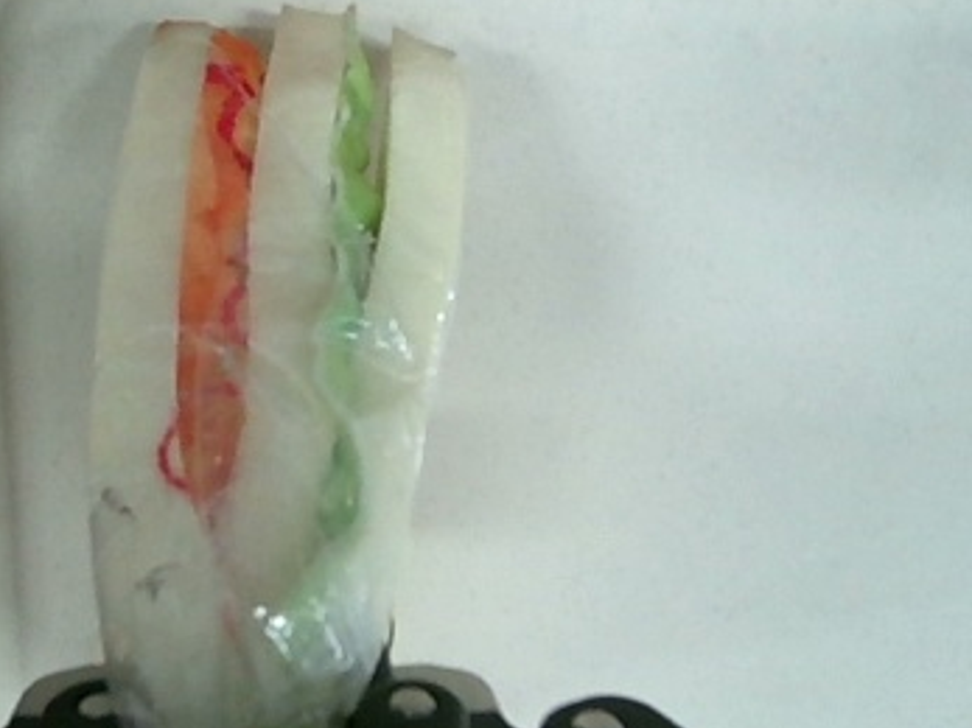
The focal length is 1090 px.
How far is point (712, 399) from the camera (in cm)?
22.5
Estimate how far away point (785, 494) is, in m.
0.233
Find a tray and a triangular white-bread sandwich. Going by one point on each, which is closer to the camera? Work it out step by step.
Tray: at (836, 443), depth ≈ 23.0 cm
Triangular white-bread sandwich: at (281, 242), depth ≈ 13.7 cm
Comparison: 13.7 < 23.0
Closer to the camera: triangular white-bread sandwich
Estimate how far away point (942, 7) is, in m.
0.203
